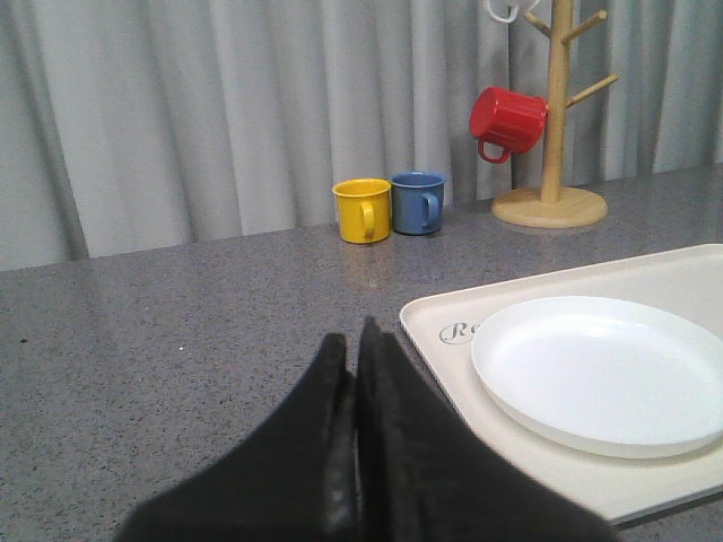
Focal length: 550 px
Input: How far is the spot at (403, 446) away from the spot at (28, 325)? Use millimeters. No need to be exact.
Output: Somewhere around 617 millimeters.
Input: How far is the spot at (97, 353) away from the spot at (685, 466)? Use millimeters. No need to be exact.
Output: Somewhere around 474 millimeters.
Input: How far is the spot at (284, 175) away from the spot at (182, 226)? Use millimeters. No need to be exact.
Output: Somewhere around 156 millimeters.
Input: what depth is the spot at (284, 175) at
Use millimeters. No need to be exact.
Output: The depth is 775 millimeters.
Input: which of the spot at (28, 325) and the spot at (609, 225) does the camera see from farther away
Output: the spot at (609, 225)
